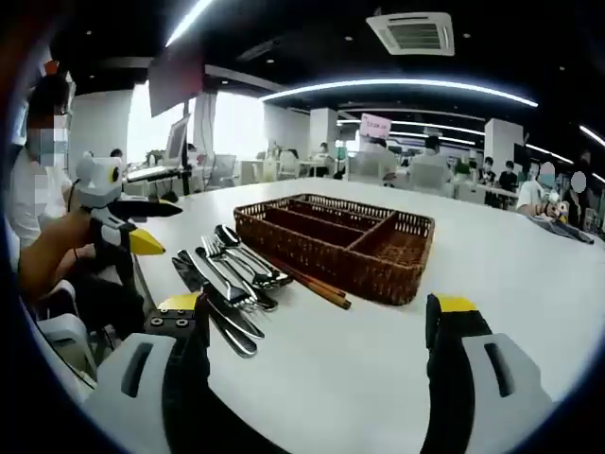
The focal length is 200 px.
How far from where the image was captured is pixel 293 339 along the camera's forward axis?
0.536 ft

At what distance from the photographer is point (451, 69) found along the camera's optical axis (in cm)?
181.2

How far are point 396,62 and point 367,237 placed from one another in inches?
126.78

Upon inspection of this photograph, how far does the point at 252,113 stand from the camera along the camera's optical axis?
4.037 metres

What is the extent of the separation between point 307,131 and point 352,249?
537.1 cm

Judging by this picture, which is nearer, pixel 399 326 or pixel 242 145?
pixel 399 326

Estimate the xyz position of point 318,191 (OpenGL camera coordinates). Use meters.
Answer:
(0.029, 0.095, -0.926)

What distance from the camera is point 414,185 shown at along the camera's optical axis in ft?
6.293

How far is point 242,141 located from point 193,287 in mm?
4335

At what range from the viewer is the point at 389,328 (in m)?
0.175

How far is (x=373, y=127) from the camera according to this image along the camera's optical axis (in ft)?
8.044

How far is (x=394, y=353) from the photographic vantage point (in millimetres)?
142

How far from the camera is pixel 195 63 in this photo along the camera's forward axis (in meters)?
0.552

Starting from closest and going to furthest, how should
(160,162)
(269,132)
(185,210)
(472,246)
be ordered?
(472,246), (185,210), (160,162), (269,132)

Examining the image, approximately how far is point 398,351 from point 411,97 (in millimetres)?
4409

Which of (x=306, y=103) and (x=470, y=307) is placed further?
(x=306, y=103)

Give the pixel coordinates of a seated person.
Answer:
(43,236)

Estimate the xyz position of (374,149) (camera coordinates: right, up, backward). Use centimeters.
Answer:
(68.2, 67.3, -203.4)
